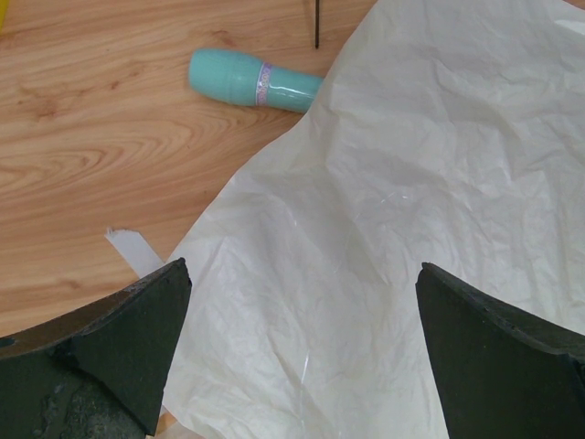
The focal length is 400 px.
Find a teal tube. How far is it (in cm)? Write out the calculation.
Pixel: (230, 77)
Edges: (247, 105), (259, 60)
Size in pixels = √((259 − 247)² + (105 − 60)²) = 47 px
Physical size ≈ 3.9 cm
Depth = focal length × physical size / size in pixels = 400 × 3.9 / 47 = 33.2 cm
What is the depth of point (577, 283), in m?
0.348
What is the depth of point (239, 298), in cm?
32.5
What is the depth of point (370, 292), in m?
0.339
